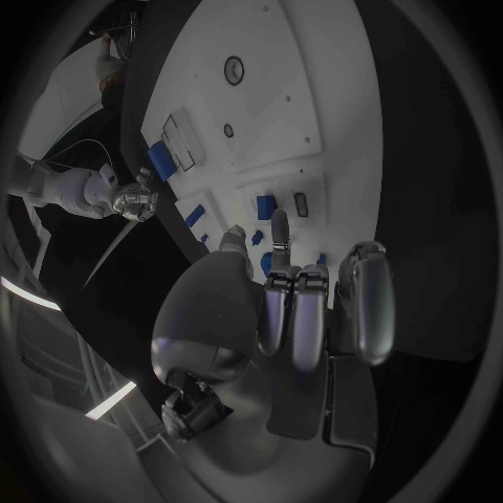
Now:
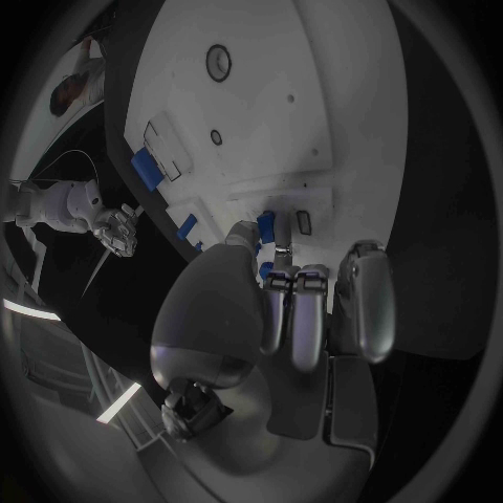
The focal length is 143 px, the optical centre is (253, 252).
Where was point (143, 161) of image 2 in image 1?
[158, 153]
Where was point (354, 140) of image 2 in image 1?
[339, 130]
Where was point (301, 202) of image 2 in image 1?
[298, 186]
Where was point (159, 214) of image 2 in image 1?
[168, 208]
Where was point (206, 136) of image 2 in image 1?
[220, 130]
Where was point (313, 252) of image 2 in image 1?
[310, 237]
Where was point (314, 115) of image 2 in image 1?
[306, 111]
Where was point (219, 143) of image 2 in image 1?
[231, 135]
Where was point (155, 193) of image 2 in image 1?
[166, 185]
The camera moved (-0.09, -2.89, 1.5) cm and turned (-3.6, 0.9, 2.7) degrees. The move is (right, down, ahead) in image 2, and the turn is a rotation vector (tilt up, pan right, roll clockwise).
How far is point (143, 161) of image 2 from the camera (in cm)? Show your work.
Same point in image 1: (158, 153)
Lens distortion: too large to triangulate
Depth: about 17.3 cm
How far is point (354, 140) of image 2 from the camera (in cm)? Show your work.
Same point in image 1: (339, 130)
Lens distortion: too large to triangulate
Depth: about 6.5 cm
